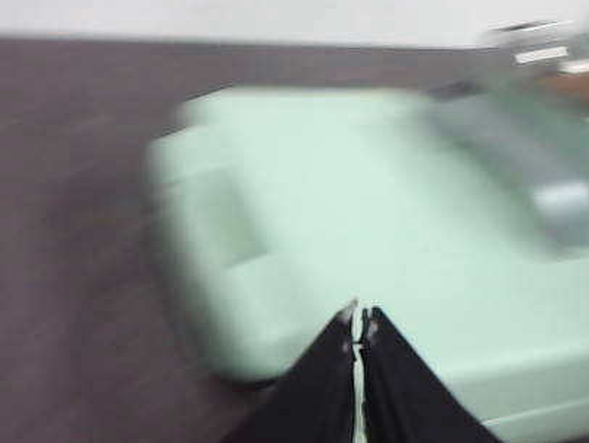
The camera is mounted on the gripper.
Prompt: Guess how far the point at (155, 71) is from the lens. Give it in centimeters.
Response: Approximately 64.9 centimeters.

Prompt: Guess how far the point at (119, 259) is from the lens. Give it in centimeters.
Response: Approximately 41.8 centimeters.

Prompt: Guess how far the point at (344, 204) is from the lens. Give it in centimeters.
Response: Approximately 34.0 centimeters.

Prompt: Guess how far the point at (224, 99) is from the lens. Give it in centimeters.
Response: Approximately 42.6 centimeters.

